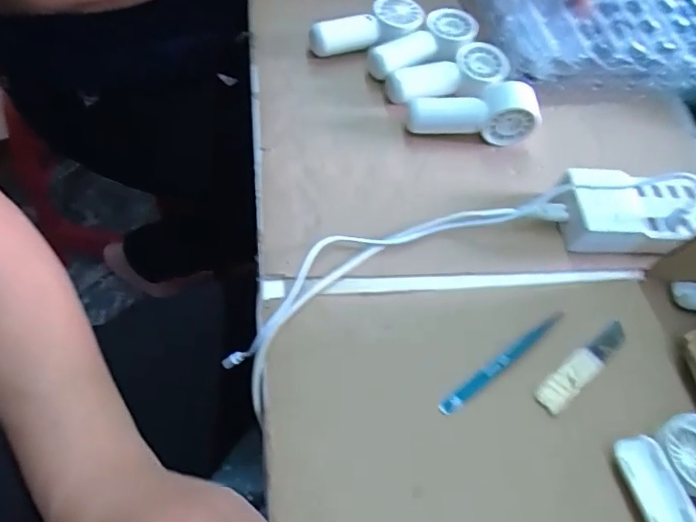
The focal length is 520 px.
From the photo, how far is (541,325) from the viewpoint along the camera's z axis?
0.38 meters

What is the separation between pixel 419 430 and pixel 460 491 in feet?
0.17

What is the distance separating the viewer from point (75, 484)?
0.25m

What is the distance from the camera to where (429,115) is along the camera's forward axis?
0.45m

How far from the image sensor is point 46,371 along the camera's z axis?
0.28 metres

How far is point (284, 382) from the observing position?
1.181 ft

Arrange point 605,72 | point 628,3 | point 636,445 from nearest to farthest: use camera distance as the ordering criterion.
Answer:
point 636,445 → point 605,72 → point 628,3

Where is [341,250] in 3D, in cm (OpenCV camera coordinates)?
(-0.5, -0.8, 38.8)

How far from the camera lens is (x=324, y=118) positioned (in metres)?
0.45

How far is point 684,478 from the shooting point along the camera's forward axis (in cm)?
32.4

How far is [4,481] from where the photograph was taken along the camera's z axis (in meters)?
0.27

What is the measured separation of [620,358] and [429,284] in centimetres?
14.6

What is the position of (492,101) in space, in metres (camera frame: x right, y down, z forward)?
(0.124, -0.136, 0.443)

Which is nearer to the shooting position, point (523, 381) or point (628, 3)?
point (523, 381)

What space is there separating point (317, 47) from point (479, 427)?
0.36 meters

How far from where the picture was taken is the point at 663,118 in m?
0.53

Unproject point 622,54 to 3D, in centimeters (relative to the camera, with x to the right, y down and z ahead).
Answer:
(25.9, -19.4, 48.8)

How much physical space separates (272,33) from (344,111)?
12.2 cm

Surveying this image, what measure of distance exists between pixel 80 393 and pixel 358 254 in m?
0.20

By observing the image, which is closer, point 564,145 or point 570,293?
point 570,293

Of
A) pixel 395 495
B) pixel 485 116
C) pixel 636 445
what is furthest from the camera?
pixel 485 116

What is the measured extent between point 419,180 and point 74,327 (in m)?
0.28

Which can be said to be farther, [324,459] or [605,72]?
[605,72]
